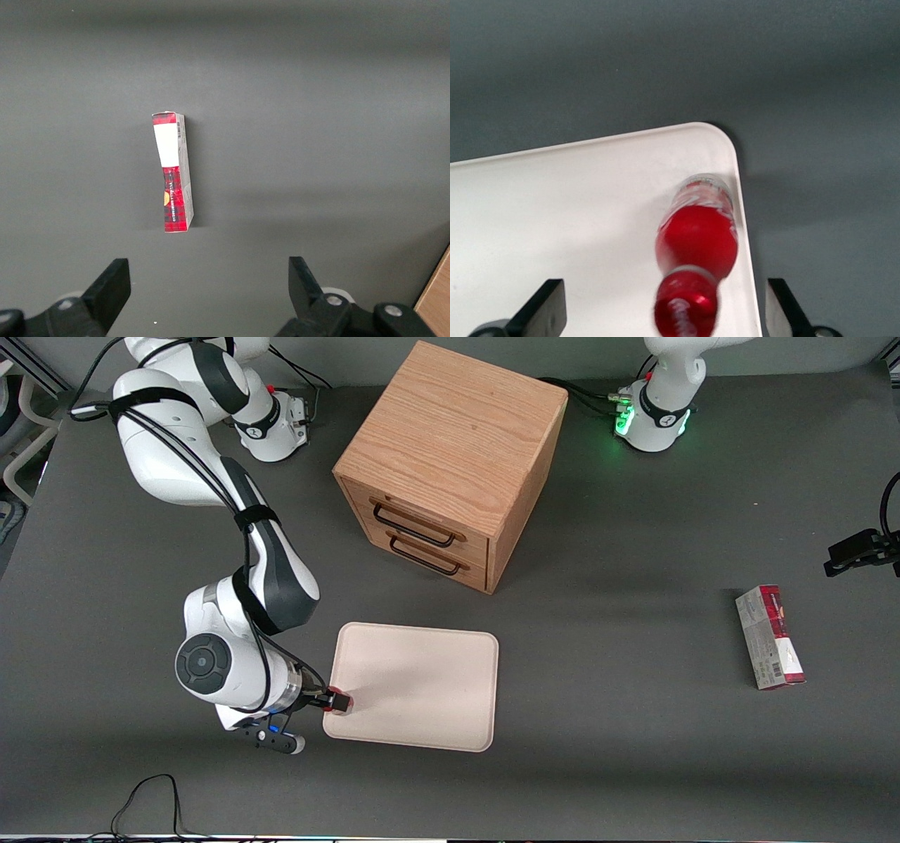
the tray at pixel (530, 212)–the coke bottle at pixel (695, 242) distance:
8 inches.
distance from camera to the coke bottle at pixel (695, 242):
7 inches.
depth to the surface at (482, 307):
14 inches.
